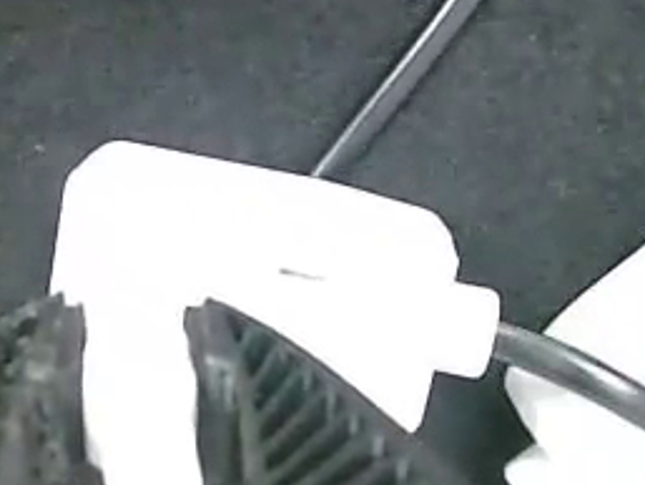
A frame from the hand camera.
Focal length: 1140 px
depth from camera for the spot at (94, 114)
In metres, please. Roughly 0.146m from the viewpoint.
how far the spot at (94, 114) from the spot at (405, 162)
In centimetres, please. Approximately 4.2cm.
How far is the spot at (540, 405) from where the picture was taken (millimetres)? The spot at (540, 405) sits about 157mm away.
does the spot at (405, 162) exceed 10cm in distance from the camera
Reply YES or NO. YES.
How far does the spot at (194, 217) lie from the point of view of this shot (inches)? The spot at (194, 217) sits about 5.3in away.
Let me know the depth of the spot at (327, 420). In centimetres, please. It's 10.8cm away.
